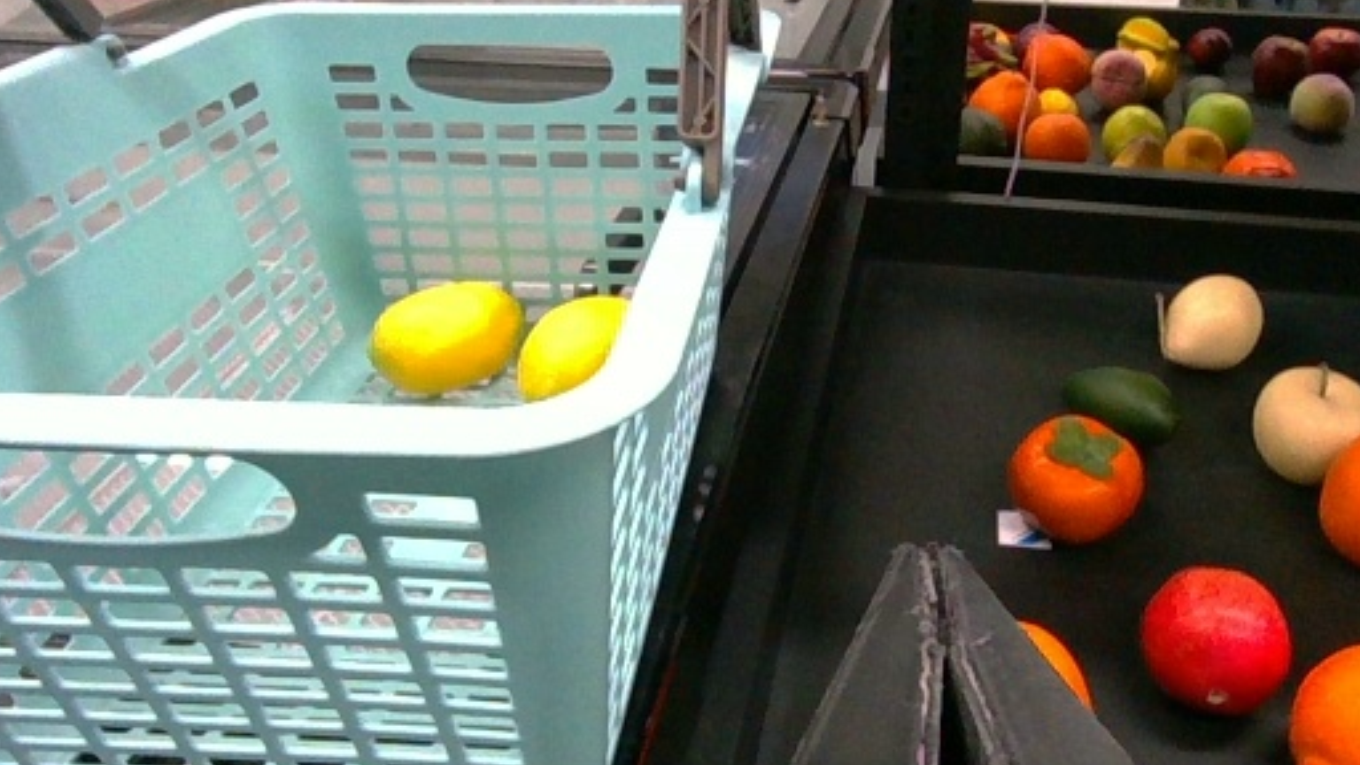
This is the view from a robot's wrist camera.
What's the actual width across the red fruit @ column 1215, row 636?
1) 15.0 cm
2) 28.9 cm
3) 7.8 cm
3)
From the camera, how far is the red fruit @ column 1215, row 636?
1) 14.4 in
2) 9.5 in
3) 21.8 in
3)
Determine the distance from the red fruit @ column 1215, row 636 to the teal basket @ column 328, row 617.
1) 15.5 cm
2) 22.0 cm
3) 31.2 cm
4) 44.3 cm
4)
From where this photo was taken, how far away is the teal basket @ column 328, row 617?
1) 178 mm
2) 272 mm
2)
